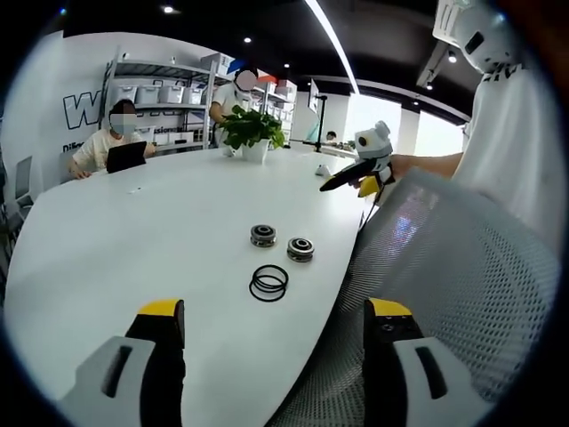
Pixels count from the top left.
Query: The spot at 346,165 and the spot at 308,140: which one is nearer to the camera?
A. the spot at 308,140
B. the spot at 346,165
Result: B
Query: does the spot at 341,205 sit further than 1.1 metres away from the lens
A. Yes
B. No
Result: B
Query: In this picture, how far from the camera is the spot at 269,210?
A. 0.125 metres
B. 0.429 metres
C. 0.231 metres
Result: B
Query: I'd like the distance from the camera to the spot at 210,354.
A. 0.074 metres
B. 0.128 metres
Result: B
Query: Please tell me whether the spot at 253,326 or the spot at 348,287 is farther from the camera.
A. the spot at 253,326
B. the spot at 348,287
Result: B
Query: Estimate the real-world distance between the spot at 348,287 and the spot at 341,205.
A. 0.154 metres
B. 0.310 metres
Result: B
